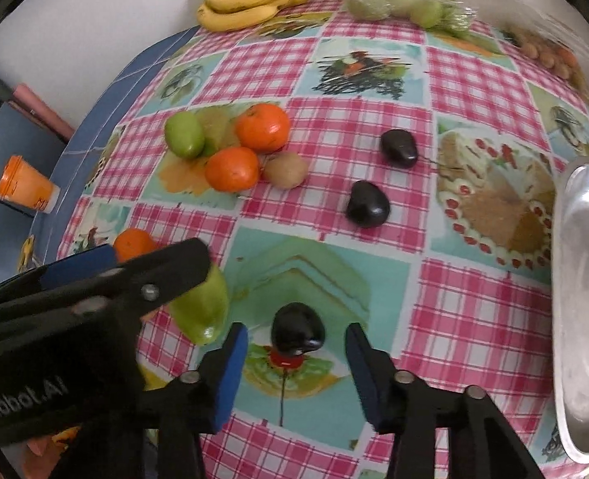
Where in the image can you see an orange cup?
(25, 184)

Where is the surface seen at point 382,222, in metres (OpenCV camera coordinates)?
(0.049, -0.010, 0.136)

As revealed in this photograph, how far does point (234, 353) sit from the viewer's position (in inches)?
3.48

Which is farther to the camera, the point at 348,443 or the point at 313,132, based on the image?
the point at 313,132

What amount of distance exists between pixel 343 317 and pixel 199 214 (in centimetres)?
12.9

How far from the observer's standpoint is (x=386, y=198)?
13.4cm

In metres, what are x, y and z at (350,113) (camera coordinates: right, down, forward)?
(0.044, -0.101, 0.181)

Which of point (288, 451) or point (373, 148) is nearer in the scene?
point (288, 451)

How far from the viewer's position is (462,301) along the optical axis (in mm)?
118

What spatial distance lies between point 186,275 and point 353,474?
0.142 metres

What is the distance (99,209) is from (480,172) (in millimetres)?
372

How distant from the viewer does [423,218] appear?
140 millimetres

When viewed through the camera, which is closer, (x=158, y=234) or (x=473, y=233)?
(x=473, y=233)

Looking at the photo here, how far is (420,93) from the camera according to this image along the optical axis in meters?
0.174

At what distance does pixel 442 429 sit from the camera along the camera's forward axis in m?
0.094

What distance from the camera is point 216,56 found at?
28.0 cm

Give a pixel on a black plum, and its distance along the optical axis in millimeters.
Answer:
(298, 327), 119 millimeters

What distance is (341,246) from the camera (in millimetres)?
148

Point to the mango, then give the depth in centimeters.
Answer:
(201, 306), 12.4 centimeters
